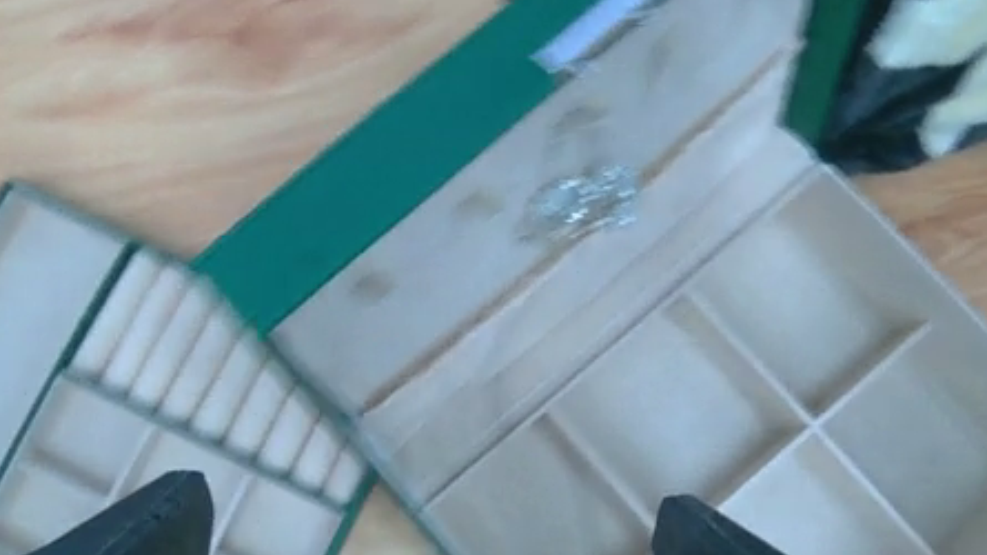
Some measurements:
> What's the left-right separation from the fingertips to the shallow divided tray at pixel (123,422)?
14.8cm left.
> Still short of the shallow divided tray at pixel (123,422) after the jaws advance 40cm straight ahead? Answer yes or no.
No.
